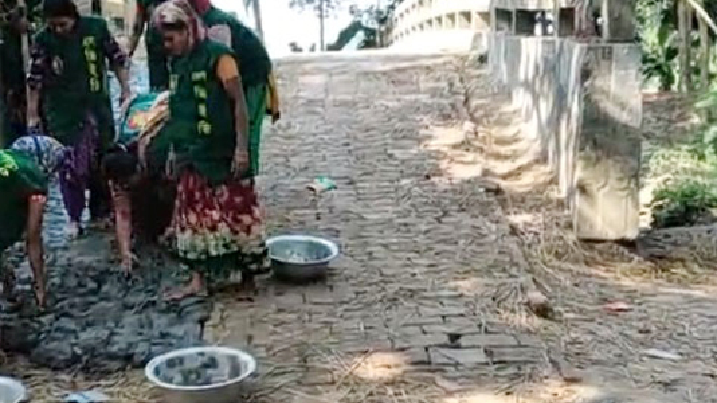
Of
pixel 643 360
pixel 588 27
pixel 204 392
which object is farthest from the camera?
pixel 588 27

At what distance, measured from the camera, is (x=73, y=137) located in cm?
519

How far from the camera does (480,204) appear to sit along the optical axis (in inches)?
245

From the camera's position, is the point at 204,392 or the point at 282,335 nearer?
the point at 204,392

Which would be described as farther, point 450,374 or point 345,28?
point 345,28

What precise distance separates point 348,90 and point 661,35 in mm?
8645

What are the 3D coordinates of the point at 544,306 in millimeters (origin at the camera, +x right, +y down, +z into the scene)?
(783, 445, 4572)

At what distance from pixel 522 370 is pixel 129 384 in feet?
4.82

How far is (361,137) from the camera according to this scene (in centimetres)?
794

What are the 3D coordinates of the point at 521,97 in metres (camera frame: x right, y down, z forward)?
(1.27, -0.82, 8.32)

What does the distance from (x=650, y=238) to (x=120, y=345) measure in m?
3.46

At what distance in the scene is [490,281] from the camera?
4.92 m

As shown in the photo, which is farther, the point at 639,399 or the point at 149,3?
the point at 149,3

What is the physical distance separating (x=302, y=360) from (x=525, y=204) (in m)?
2.74

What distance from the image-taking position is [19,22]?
5662 mm

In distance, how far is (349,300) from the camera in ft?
15.3

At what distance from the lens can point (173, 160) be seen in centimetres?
459

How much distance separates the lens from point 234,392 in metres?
3.58

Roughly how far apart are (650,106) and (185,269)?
36.0 feet

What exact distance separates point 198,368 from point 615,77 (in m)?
3.03

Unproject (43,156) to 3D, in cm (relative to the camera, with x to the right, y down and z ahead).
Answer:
(-140, -20, 455)

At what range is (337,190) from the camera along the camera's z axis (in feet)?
21.6

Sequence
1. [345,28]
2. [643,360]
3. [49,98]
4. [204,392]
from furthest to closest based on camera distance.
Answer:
1. [345,28]
2. [49,98]
3. [643,360]
4. [204,392]
